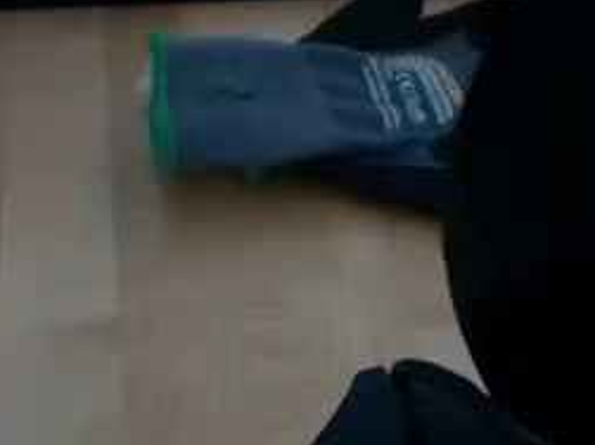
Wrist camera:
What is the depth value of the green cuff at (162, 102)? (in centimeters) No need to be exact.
32
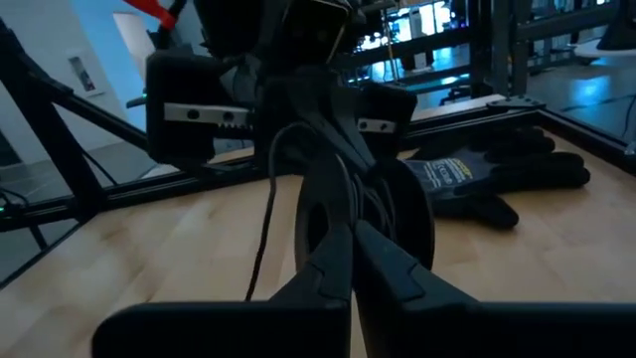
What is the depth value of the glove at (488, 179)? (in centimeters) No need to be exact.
32
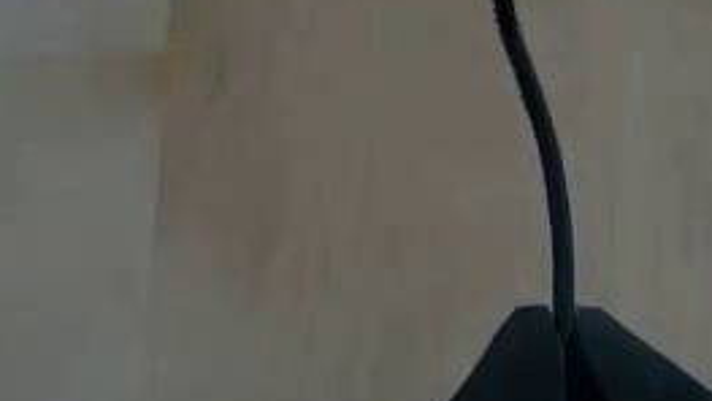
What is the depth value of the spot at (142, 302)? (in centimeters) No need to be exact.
13
